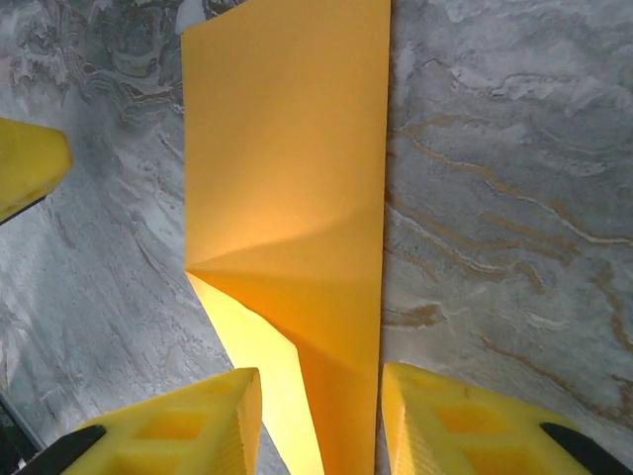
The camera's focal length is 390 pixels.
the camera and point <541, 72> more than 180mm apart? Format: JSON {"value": false}
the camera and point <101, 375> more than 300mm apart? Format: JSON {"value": false}
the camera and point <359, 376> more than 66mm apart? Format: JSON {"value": true}
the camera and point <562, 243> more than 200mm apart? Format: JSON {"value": false}
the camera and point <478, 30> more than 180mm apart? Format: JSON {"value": false}
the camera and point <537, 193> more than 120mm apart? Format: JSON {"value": false}
